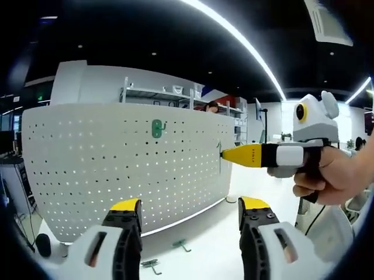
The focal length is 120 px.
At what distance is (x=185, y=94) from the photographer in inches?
122.75

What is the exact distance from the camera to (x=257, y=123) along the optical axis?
4.759 m

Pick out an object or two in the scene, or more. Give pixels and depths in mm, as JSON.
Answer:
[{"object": "green hook", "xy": [157, 128], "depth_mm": 290}, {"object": "white table", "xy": [204, 245], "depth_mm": 257}, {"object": "white perforated pegboard", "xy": [105, 169], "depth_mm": 219}]

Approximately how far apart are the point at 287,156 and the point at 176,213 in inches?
14.30

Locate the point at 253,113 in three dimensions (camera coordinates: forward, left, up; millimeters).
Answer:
(4904, -2931, 1298)

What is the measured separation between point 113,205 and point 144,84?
3000 millimetres

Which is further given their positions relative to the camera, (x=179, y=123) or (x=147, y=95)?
(x=147, y=95)

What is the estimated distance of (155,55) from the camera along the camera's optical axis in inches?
85.05

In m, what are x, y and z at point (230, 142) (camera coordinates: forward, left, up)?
(0.494, -0.174, -0.001)

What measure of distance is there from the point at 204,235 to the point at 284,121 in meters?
6.026

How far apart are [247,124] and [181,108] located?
5.023m

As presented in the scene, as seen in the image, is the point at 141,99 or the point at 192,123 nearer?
the point at 192,123

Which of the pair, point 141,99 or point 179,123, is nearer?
point 179,123

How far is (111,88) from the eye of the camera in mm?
2160

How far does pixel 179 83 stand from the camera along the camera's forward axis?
3.255 metres

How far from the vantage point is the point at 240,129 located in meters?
4.074

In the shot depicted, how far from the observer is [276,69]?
2386 mm

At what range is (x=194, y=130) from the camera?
0.361 metres
